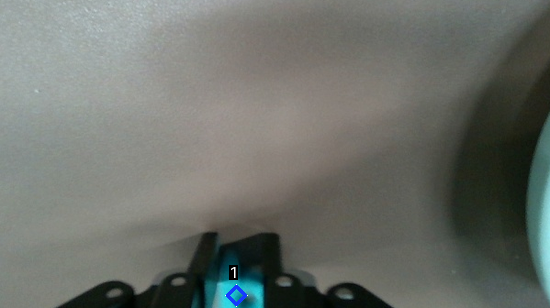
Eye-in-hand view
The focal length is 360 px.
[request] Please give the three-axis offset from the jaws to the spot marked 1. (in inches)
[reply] left by 0.1 inches, down by 0.3 inches and back by 0.8 inches
